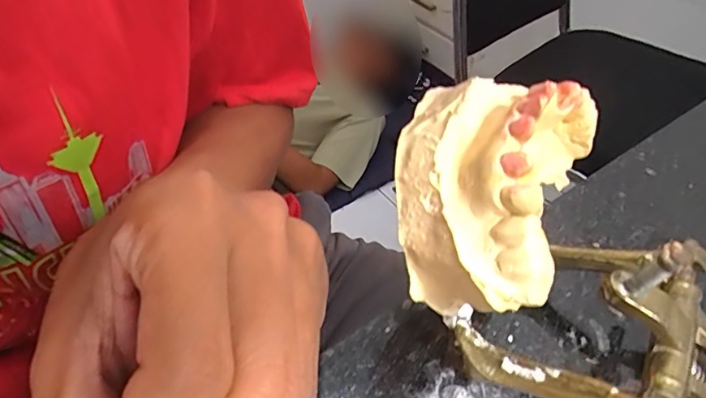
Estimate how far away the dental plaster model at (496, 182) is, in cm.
12.0
